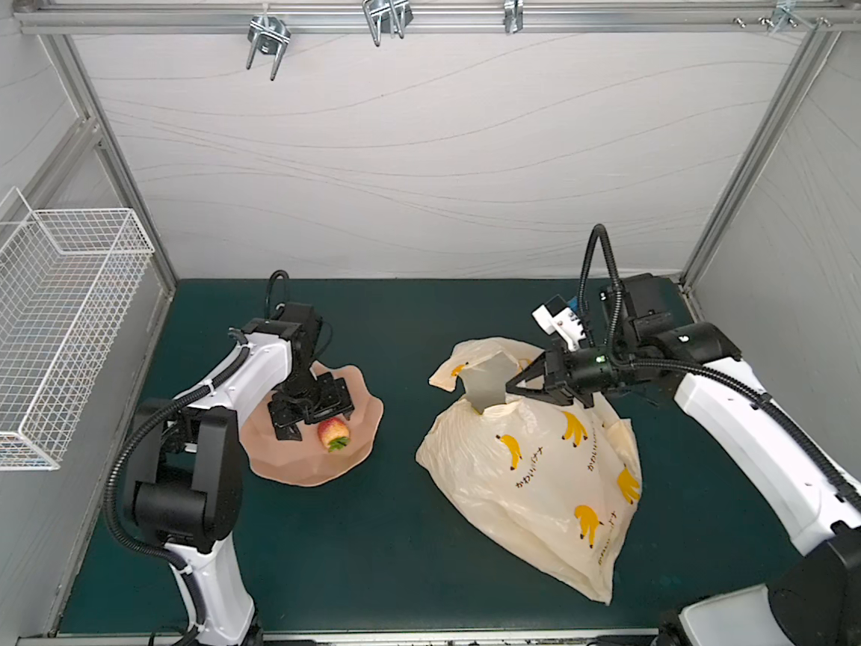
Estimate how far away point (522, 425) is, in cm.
75.4
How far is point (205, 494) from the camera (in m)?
0.500
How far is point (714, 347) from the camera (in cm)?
56.2
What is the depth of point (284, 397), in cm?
80.3
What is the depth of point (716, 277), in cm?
121.6
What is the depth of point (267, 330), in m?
0.712
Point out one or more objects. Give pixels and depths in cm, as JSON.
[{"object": "cream plastic banana bag", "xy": [558, 487], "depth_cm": 78.7}]
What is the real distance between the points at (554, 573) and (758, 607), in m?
0.317
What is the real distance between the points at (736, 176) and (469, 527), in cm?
85.1
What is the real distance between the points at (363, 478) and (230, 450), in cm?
40.7
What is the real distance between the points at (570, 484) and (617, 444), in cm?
17.6
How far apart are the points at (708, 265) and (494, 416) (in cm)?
79.0
